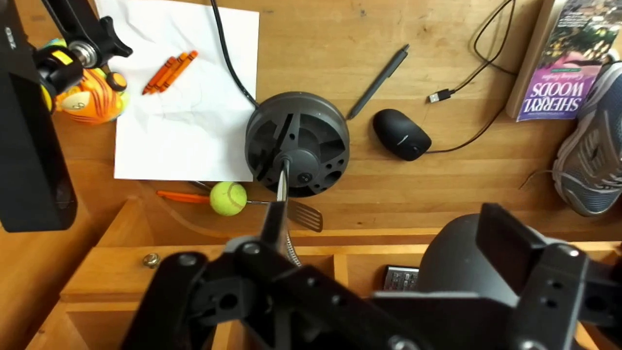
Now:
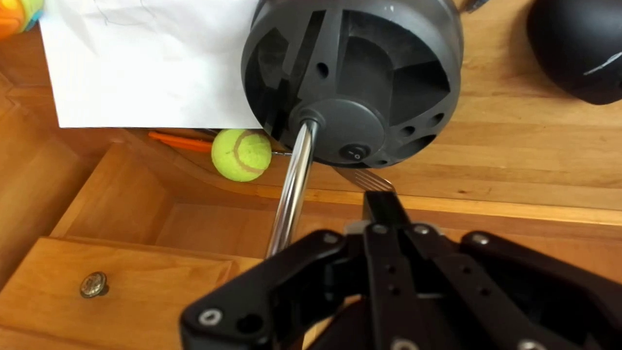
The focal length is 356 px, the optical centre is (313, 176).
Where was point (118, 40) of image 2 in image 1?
[167, 128]
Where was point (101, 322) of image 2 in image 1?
hidden
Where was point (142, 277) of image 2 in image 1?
hidden
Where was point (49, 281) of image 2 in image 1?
[111, 267]
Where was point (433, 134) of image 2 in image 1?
[340, 171]
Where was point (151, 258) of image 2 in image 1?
[183, 249]
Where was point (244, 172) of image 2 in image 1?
[232, 206]
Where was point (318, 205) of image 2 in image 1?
hidden
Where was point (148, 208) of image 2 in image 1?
hidden
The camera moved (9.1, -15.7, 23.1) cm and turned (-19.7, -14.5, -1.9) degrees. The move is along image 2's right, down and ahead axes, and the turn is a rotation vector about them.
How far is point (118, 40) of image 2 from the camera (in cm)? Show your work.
In image 1: (167, 128)
Lens distortion: small
Without the rotation = (167, 128) rotated by (19.7, 14.5, 1.9) degrees = (259, -4)
Parallax in x = 259 - 118 = 141 px
Pixels from centre = 259 - 313 = -54 px
Depth = (focal length * move right - pixels from centre * move ahead) / parallax = (356 * 9.1 - (-54) * 23.1) / 141 = (3239.6 - (-1247.4)) / 141 = 4487 / 141 = 31.8 cm
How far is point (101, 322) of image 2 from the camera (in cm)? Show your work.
In image 1: hidden, so can't triangulate
Estimated depth ≈ 28.6 cm
